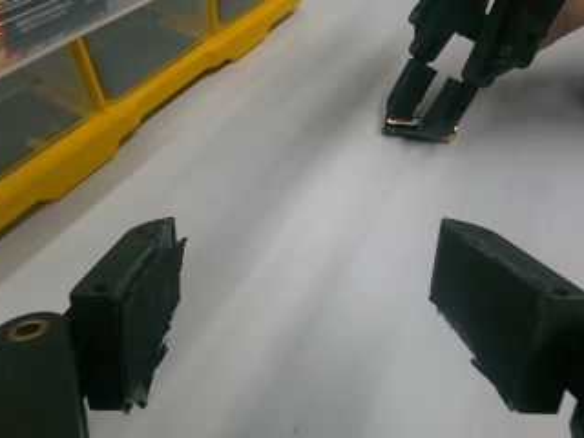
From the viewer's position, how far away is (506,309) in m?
0.080

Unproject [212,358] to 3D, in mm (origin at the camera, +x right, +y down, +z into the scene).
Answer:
(-37, 65, 181)

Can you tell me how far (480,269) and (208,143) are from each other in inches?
8.73

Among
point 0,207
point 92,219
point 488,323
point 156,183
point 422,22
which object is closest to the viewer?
point 488,323

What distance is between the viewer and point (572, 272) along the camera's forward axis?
8.70 inches

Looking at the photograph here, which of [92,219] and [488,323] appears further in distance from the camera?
[92,219]

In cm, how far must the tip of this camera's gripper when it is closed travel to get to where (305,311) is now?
9.5

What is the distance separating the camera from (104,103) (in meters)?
0.245

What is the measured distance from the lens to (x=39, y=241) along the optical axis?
0.216m

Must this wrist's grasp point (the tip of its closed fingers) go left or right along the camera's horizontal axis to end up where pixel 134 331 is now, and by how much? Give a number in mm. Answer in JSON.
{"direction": "left", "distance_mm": 34}

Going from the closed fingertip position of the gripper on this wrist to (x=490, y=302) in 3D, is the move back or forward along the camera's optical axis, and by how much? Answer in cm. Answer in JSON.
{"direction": "back", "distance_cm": 2.9}

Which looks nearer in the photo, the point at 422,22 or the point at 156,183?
the point at 156,183

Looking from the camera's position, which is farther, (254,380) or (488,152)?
(488,152)

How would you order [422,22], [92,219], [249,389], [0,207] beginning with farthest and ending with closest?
[422,22] > [92,219] > [0,207] > [249,389]

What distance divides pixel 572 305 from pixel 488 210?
0.190 m

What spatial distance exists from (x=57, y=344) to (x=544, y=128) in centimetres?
34.0

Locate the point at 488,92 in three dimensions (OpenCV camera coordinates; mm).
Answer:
(159, -104, 329)

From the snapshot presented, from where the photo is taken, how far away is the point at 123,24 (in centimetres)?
23.5

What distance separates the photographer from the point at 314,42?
0.371m

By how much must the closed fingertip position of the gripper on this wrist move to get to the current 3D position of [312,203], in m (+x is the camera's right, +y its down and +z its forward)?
(0.008, -0.016, 0.131)

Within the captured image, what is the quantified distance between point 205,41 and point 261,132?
9.4 centimetres

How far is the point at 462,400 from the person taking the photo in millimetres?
175

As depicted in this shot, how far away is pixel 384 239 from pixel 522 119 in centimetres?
17.0

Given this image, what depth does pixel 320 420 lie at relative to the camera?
167 millimetres

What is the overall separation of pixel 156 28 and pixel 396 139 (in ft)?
0.600

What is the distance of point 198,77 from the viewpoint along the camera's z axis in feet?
1.073

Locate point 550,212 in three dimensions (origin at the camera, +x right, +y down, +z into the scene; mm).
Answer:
(157, -4, 248)
